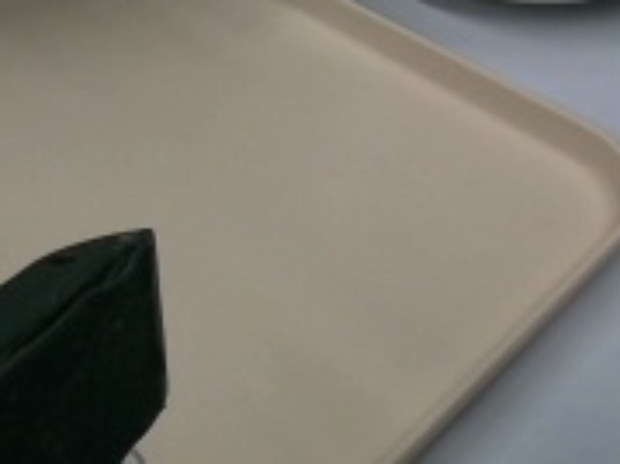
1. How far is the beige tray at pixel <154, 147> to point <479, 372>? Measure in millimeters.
roughly 143 millimetres
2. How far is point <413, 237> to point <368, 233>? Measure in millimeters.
roughly 14 millimetres
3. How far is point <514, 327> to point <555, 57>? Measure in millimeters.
roughly 134 millimetres
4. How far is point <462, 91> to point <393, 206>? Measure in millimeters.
roughly 58 millimetres
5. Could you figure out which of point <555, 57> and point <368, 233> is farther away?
point <555, 57>
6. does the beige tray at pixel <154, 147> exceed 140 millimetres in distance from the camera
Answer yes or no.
yes
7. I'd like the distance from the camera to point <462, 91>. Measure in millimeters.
roughly 263 millimetres
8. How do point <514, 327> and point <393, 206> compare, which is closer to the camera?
point <514, 327>
